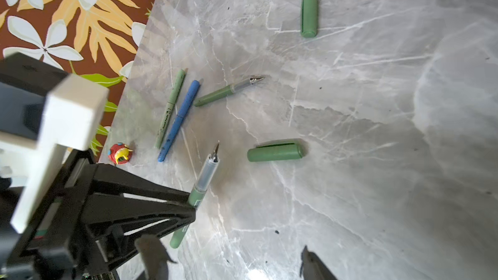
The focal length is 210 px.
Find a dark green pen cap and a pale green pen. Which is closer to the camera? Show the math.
Dark green pen cap: at (278, 150), depth ≈ 20.1 cm
Pale green pen: at (177, 84), depth ≈ 37.1 cm
Compare the depths: 20.1 < 37.1
Closer: dark green pen cap
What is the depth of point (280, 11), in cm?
25.6
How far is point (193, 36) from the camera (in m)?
0.390
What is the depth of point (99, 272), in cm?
16.1
